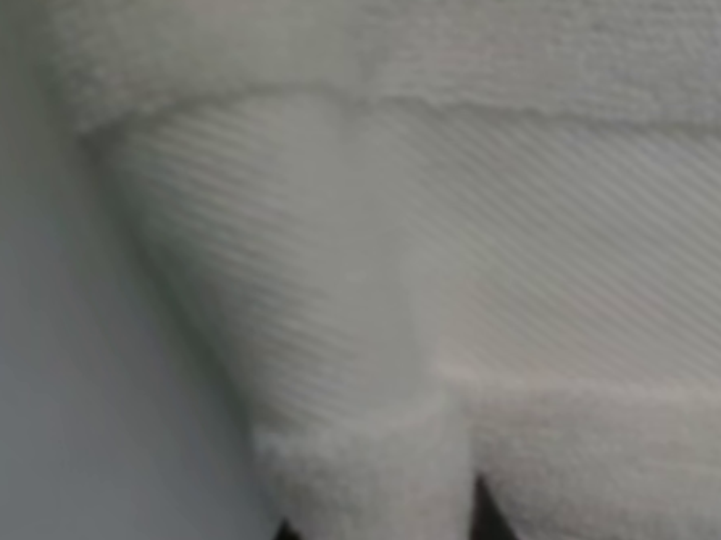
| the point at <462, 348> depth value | 0.110 meters |
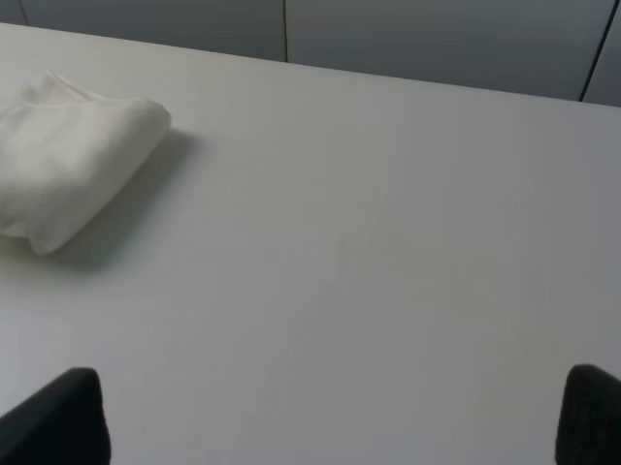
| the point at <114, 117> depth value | 0.502 meters |
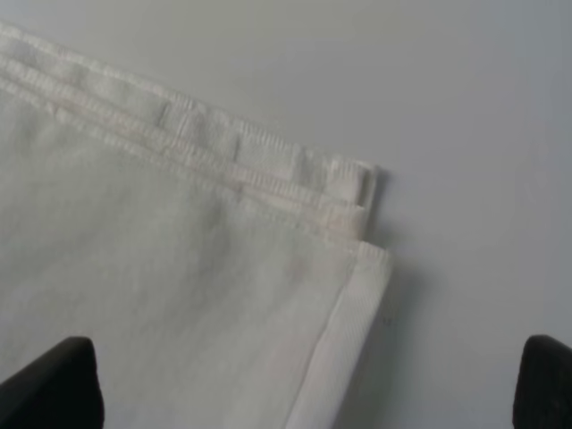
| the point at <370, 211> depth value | 0.275 meters |
